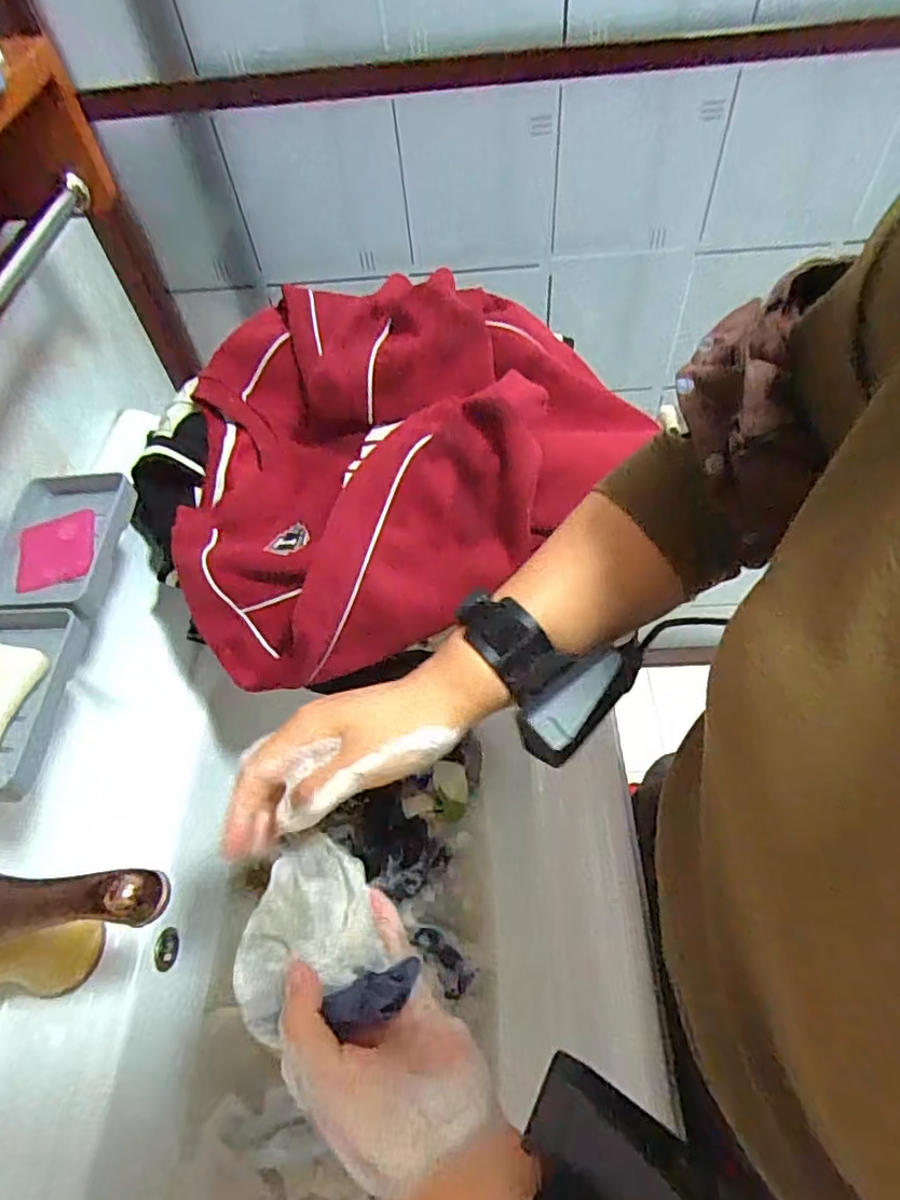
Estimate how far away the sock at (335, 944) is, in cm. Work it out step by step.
Endpoints: (341, 845), (341, 1039)
Real span ~ 10.0 cm
Span in the image = 1039 - 845 = 194 px
Focal length ~ 640 px
Depth = focal length * real span / span in the image = 640 * 10.0 / 194 = 33.0 cm
